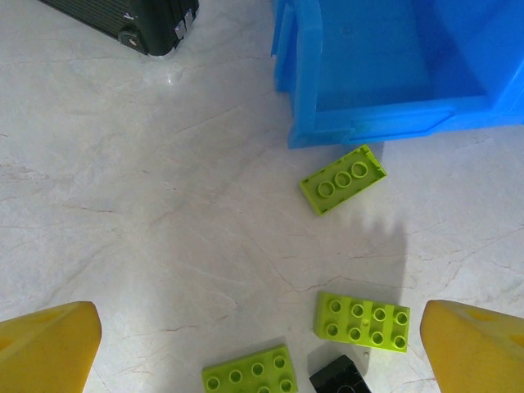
Since the lime eight-stud brick seen at column 264, row 372 won't move, the blue tray seen at column 372, row 70 must go to the left in the image to meet it.
As seen in the photo, from the green brick seen at column 342, row 179 the gripper is off to the left.
In image terms, the vertical direction the lime eight-stud brick seen at column 264, row 372 must move to reach the blue tray seen at column 372, row 70 is up.
In image terms, the vertical direction the green brick seen at column 342, row 179 must move to reach the lime eight-stud brick seen at column 264, row 372 is down.
